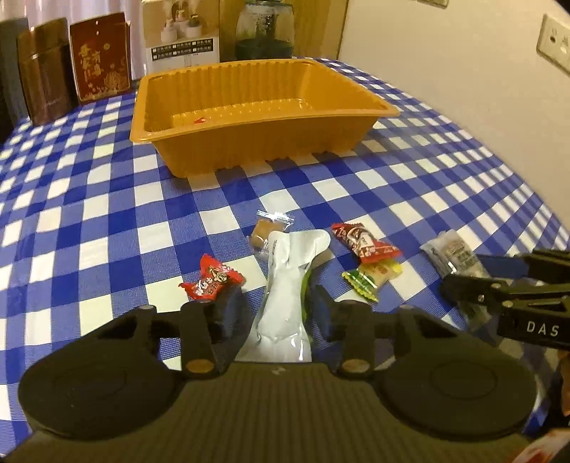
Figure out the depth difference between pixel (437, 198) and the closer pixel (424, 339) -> 19.8 cm.
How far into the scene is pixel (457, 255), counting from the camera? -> 18.0 cm.
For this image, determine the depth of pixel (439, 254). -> 18.4 cm.
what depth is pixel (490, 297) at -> 12.5 cm.
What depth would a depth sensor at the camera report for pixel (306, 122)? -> 23.9 cm.
